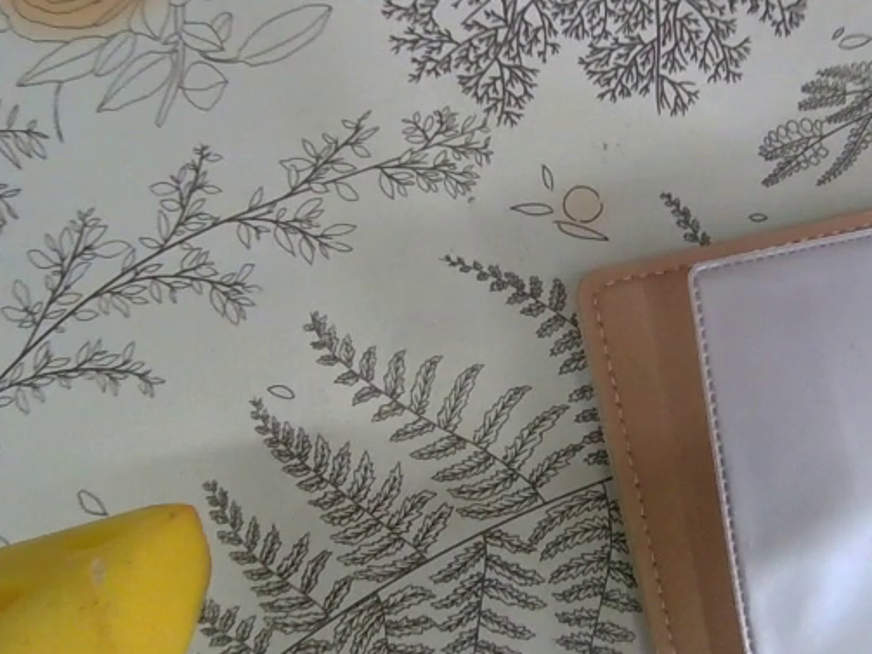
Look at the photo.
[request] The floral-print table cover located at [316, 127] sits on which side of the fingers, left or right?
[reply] left
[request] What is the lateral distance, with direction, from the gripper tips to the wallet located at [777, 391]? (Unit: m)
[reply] 0.044 m right
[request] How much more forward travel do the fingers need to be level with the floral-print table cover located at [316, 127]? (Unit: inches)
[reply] 2.5 in
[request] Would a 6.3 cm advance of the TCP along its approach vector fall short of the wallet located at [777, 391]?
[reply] no
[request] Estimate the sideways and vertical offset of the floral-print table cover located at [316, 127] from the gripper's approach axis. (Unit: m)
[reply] 0.044 m left, then 0.042 m up
